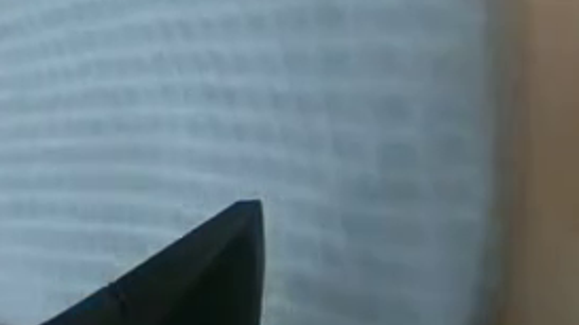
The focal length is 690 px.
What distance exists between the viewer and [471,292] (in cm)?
12.9

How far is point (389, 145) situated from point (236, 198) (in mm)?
42

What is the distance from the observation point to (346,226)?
0.138 meters

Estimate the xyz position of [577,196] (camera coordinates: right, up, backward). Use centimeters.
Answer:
(4.9, -0.6, -11.2)

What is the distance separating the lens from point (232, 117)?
152 millimetres

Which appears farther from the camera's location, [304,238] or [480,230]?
[304,238]

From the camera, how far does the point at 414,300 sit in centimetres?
13.2

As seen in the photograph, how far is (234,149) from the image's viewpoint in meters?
0.153

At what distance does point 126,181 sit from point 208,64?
0.043 m

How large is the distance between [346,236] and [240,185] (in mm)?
29

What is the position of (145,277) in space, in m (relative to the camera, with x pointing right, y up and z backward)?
(-0.016, -0.013, -0.083)

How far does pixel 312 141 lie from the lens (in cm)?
13.9

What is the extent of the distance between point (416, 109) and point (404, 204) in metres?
0.019

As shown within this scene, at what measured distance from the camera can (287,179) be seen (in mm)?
145

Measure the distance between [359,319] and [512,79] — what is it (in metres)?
0.057

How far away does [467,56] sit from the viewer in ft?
0.387

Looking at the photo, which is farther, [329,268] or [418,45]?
[329,268]

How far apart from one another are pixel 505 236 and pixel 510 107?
0.95 inches

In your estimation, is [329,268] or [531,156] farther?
[329,268]

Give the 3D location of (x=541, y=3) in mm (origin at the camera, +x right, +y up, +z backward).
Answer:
(42, 27, -109)

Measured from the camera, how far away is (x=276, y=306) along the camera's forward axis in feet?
0.491
